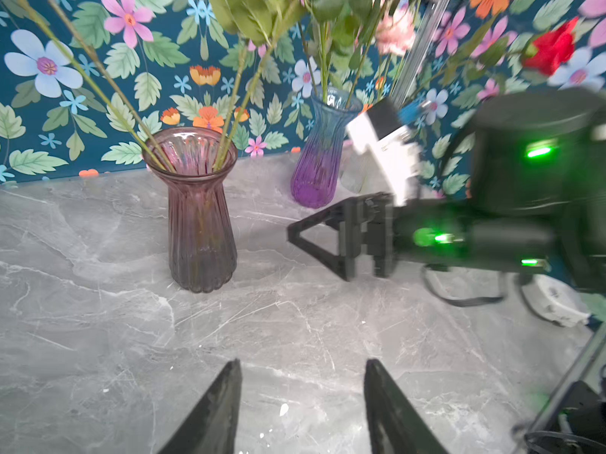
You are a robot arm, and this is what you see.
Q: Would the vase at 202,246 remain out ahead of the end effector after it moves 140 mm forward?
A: Yes
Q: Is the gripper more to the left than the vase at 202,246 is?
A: No
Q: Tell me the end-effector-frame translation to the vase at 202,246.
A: Left 134 mm, down 83 mm, forward 234 mm
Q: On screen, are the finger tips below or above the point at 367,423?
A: Above
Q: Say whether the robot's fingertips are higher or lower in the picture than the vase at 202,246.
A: Lower
